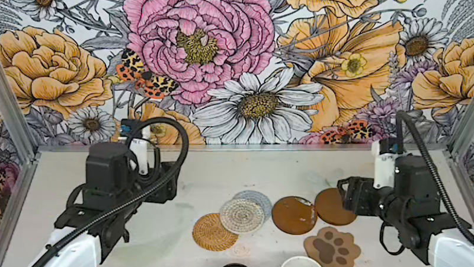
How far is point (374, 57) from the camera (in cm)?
107.1
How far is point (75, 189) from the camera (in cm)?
66.7
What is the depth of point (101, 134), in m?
1.263
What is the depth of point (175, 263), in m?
1.013
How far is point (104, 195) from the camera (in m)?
0.659
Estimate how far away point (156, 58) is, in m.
1.074
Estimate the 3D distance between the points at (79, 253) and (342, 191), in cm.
52.8
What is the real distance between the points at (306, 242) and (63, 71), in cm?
71.8
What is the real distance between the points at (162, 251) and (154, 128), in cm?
37.8
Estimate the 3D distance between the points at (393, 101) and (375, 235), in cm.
50.6
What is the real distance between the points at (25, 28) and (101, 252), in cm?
66.9
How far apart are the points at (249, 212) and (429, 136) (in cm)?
59.6
